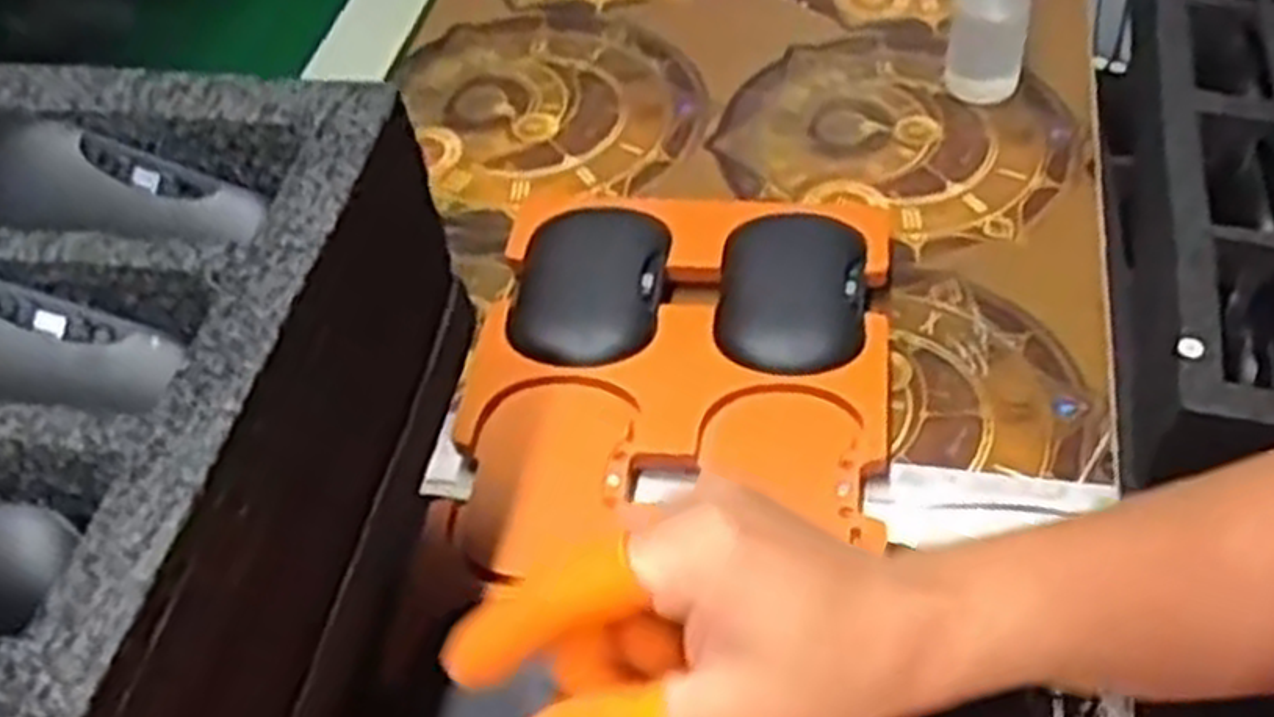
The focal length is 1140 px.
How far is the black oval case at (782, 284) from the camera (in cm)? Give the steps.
Endpoints: (791, 213), (791, 376)
Physical span ≈ 6.5 cm
Span in pixels = 376 − 213 = 163 px
Depth = focal length × physical span / span in pixels = 1140 × 6.5 / 163 = 45.5 cm
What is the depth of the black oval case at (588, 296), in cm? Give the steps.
Endpoints: (512, 290), (664, 289)
Physical span ≈ 6.1 cm
Span in pixels = √((664 − 512)² + (290 − 289)²) = 152 px
Depth = focal length × physical span / span in pixels = 1140 × 6.1 / 152 = 45.8 cm
